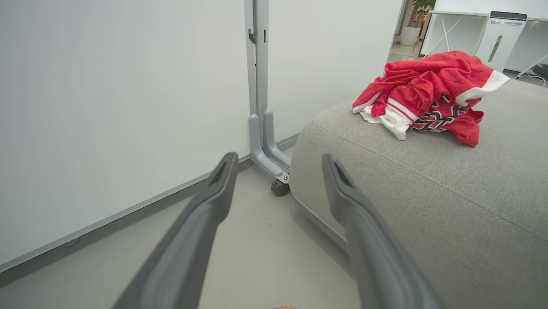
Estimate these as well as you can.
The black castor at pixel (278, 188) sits 71.2cm from the camera.
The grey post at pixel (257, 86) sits 71.0cm from the camera.
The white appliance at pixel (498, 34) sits 228.8cm from the camera.
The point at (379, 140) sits 39.7cm from the camera.
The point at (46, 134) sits 39.2cm from the camera.
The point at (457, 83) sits 32.0cm from the camera.
